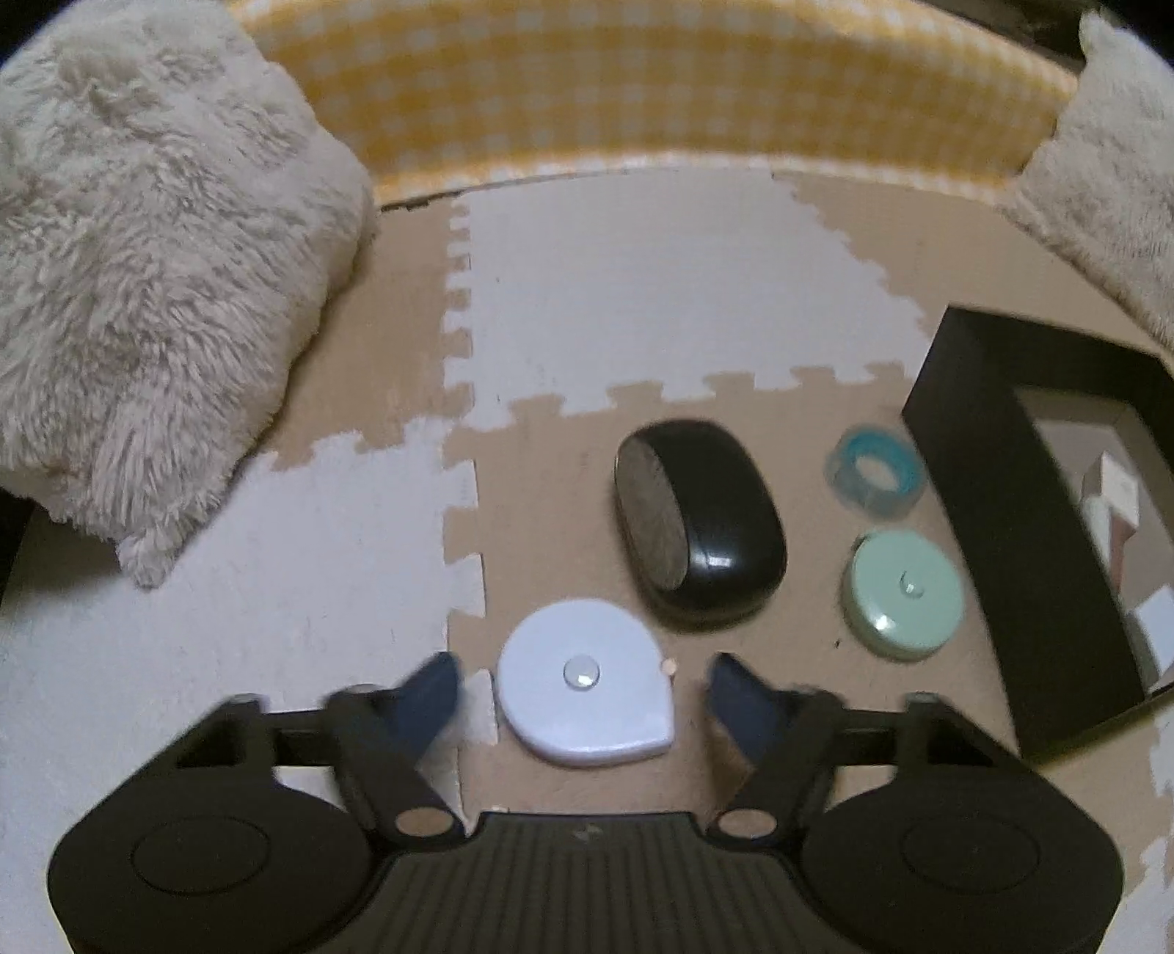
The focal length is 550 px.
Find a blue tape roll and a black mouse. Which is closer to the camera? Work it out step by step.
Blue tape roll: pixel (882, 445), depth ≈ 21.6 cm
Black mouse: pixel (698, 518), depth ≈ 17.4 cm
Depths: 17.4 < 21.6
Closer: black mouse
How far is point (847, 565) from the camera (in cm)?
18.7
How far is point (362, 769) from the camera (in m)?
0.07
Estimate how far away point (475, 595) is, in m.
0.20
